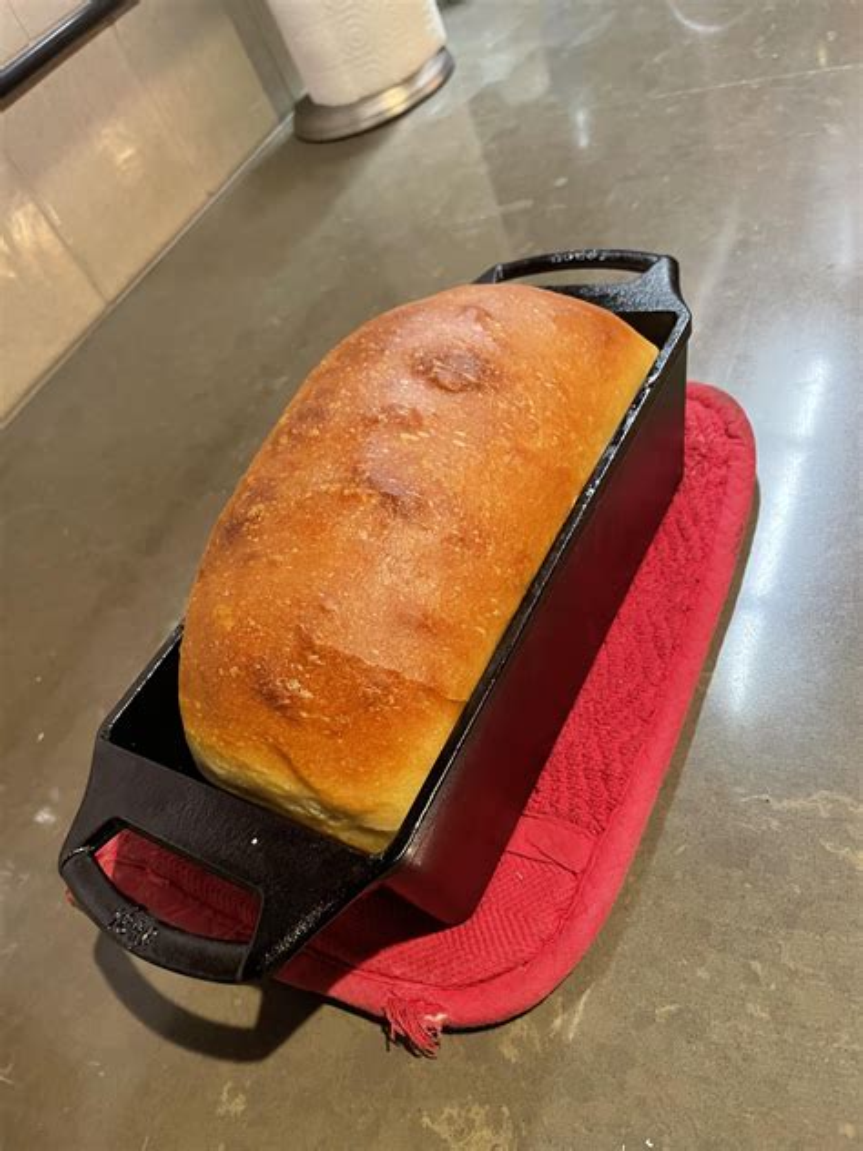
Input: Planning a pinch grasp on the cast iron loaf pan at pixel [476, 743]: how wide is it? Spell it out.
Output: Thirteen centimetres
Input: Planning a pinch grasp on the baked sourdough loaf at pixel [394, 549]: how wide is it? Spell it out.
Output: Ten centimetres
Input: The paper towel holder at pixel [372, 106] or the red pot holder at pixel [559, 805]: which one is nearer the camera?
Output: The red pot holder
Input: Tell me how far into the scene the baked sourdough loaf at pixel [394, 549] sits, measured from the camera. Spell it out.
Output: Thirty-seven centimetres
